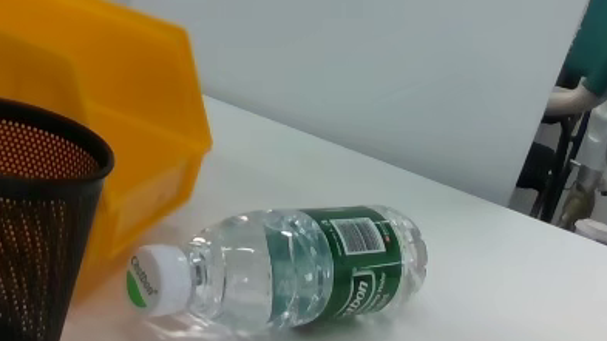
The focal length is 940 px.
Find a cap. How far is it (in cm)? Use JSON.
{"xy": [159, 278], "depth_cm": 42.3}
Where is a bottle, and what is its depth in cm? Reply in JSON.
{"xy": [260, 270], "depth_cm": 45.2}
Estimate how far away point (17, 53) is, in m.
0.422
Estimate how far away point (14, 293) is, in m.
0.336
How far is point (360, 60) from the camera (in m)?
0.864
